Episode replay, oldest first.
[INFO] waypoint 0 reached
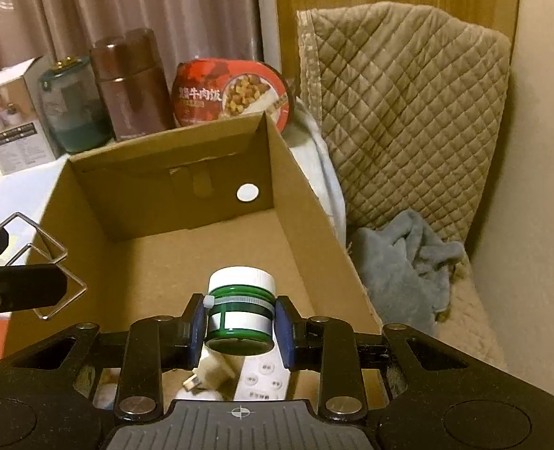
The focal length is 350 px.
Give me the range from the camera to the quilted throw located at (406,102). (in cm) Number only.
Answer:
56.8
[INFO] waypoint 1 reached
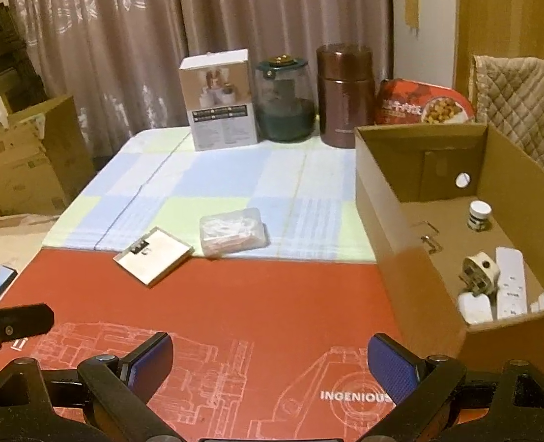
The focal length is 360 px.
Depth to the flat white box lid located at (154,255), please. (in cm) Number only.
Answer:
50.2
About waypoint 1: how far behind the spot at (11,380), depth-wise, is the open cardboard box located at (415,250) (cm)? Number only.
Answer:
22.4
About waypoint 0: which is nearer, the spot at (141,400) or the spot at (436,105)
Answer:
spot at (141,400)
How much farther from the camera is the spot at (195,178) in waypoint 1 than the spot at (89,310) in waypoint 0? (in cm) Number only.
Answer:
37.5
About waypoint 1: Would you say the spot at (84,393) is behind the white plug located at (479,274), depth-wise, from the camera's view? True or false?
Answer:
false
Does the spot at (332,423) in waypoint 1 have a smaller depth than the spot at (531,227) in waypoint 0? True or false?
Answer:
true
